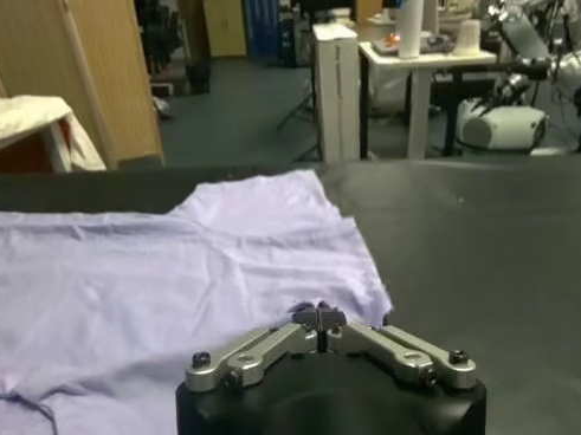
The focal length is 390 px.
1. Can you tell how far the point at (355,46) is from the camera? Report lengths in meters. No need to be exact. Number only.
1.10
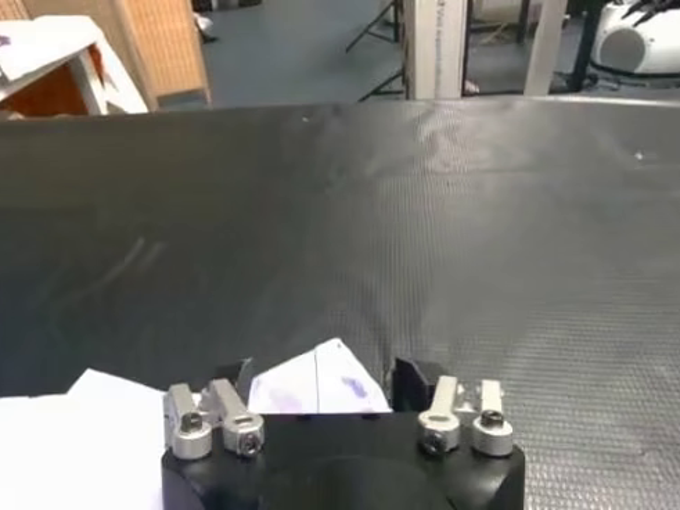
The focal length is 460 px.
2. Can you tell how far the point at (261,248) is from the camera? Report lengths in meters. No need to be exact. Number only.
0.32
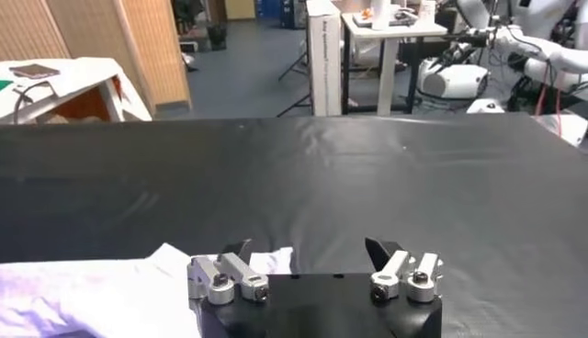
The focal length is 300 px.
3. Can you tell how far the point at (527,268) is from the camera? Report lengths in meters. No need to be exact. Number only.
0.28
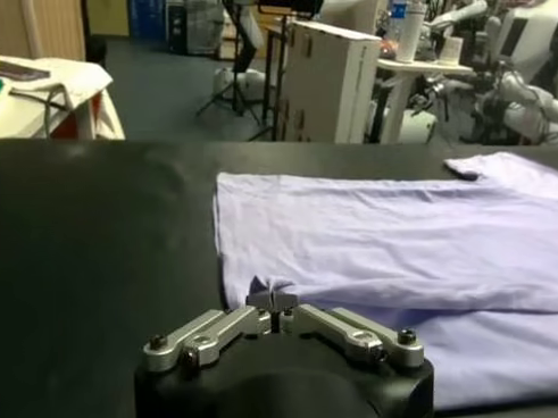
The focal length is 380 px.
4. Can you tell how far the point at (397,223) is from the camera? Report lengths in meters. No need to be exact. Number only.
0.40
